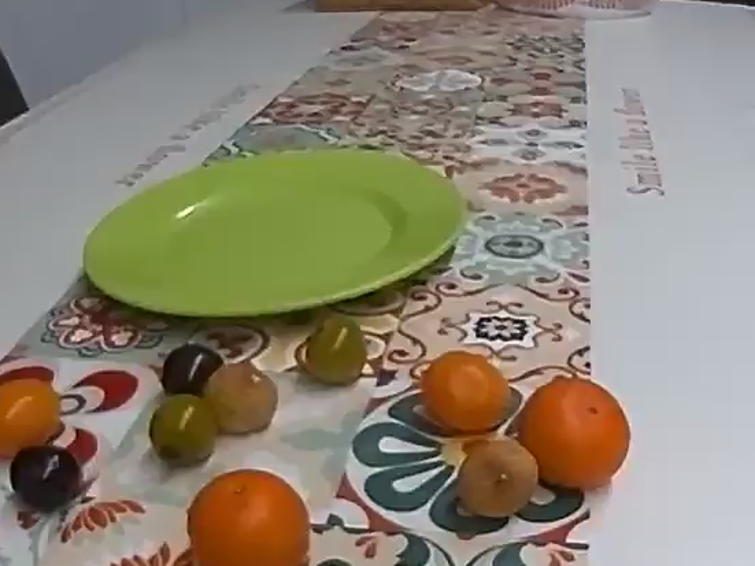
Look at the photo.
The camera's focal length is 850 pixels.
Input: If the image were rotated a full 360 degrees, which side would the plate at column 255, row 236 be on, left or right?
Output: left
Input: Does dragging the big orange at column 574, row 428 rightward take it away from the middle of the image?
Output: yes
